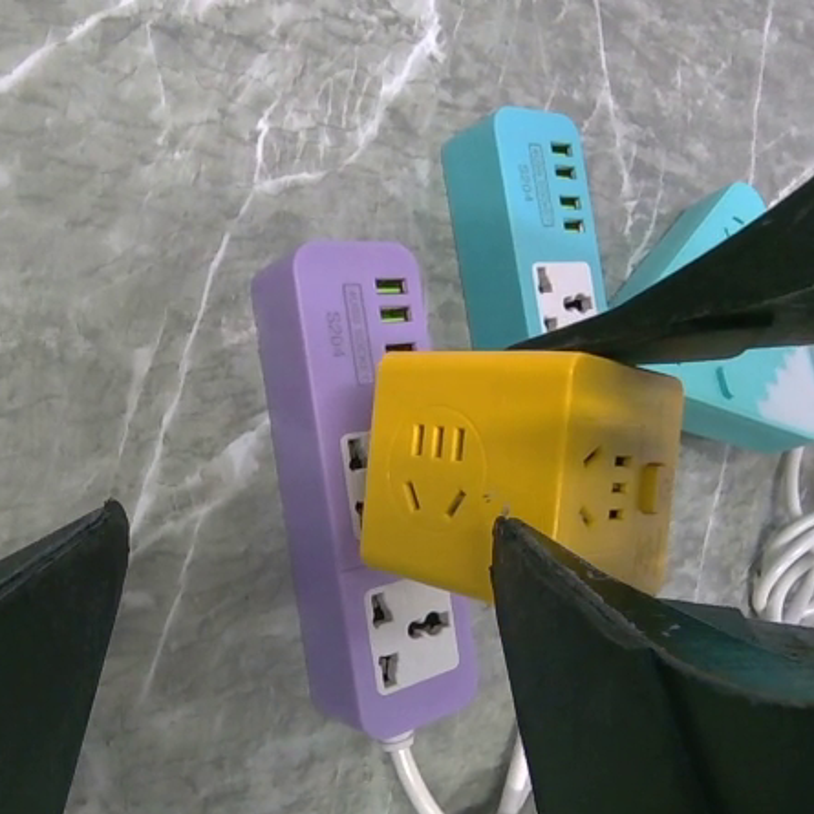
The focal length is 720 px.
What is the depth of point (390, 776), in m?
0.26
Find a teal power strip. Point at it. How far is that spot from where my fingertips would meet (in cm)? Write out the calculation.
Where the fingertips would meet: pixel (307, 528), depth ≈ 14.9 cm
Teal power strip: pixel (514, 169), depth ≈ 27.2 cm
Ahead = object depth − fingertip depth = 27.2 − 14.9 = 12.3 cm
Right of the fingertips ≈ 7.4 cm
Down from the fingertips ≈ -12.2 cm
Total distance = √(ahead² + right² + down²) = √(12.3² + 7.4² + (-12.2)²) = 18.8 cm
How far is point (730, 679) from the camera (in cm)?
6.8
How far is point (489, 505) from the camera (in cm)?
16.3
